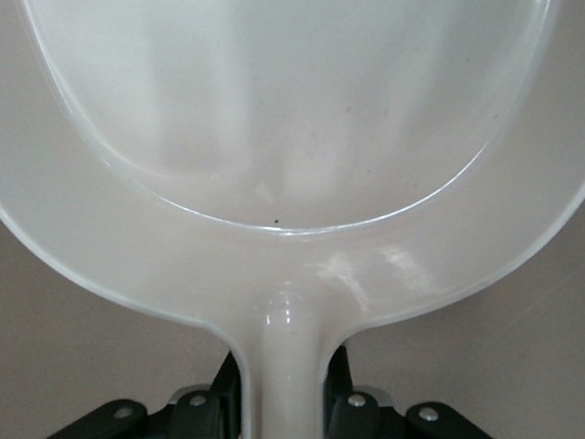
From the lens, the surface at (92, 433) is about 10.2 cm away.
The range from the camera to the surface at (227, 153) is 18.5 cm.
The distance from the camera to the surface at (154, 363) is 21.2 cm.
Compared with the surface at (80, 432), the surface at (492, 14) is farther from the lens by 5.8 cm.
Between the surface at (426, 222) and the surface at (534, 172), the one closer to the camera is the surface at (534, 172).
